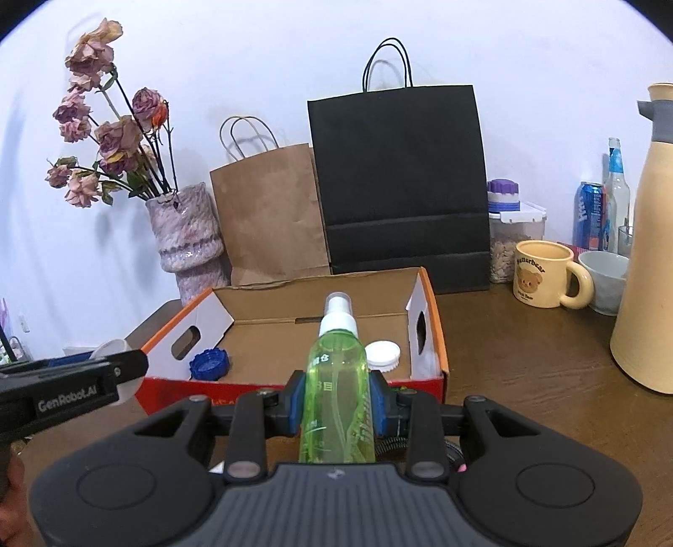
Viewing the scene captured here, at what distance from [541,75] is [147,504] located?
729mm

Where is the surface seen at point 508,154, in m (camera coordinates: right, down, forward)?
(0.321, -0.282, 0.477)

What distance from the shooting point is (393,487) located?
0.050 meters

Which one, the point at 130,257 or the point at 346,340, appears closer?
the point at 346,340

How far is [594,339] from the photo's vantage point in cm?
30.0

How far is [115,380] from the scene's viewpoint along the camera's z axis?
12.3cm

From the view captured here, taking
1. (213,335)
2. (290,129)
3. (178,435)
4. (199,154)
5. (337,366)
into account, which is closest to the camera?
(178,435)

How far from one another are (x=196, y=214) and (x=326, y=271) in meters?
0.263

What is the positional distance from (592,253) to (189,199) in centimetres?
70.4

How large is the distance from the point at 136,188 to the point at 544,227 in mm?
735

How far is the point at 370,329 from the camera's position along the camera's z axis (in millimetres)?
429

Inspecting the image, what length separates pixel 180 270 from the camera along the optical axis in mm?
530

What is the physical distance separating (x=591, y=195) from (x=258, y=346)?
662 mm

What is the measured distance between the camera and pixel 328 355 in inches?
5.24

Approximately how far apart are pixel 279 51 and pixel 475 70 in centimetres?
36.8

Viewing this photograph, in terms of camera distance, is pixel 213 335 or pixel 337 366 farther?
pixel 213 335

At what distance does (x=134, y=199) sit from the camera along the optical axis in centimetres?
61.2

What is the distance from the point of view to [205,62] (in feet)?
1.493

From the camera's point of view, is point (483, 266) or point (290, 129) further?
point (290, 129)

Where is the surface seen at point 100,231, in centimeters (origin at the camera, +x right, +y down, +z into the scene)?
(-65.5, -20.2, 66.3)

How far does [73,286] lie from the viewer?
0.767 meters

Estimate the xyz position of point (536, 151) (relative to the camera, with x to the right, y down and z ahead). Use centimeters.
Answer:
(38.5, -29.5, 46.1)

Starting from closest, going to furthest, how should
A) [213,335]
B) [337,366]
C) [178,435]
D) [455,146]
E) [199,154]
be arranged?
[178,435] → [337,366] → [455,146] → [213,335] → [199,154]
